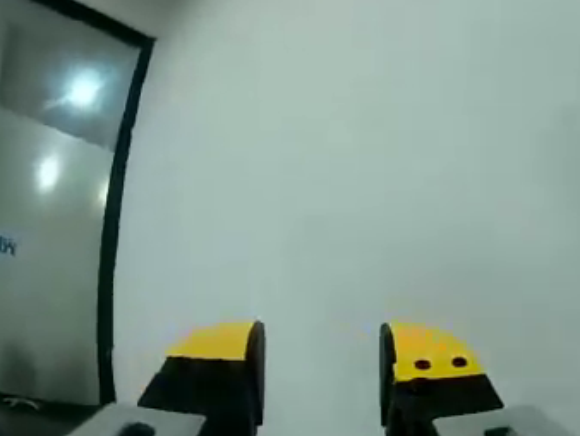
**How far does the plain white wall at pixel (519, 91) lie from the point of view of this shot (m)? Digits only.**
0.289

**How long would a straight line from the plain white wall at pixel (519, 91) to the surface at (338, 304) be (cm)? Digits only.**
31.1

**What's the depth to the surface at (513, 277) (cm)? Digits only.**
27.9

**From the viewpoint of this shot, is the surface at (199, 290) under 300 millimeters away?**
No.

